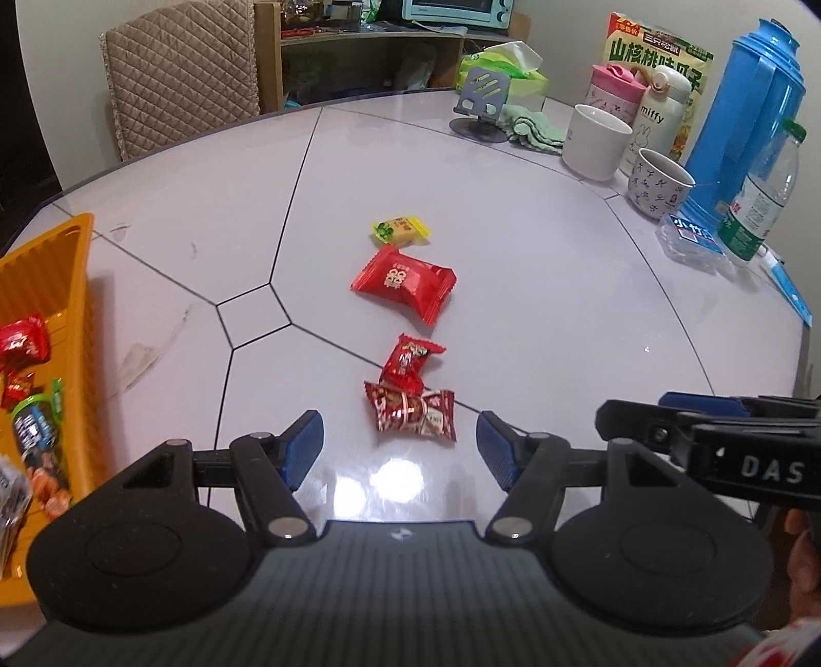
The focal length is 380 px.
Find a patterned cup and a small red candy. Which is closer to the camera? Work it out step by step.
Patterned cup: pixel (660, 182), depth ~ 36.0 cm
Small red candy: pixel (408, 359), depth ~ 22.5 cm
Comparison: 22.5 < 36.0
Answer: small red candy
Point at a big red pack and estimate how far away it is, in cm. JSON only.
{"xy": [406, 280], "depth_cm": 25.8}
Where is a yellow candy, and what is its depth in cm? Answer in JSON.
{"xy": [401, 230], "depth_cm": 31.0}
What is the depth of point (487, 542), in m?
0.058
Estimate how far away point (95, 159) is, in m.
0.912
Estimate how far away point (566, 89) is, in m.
1.056
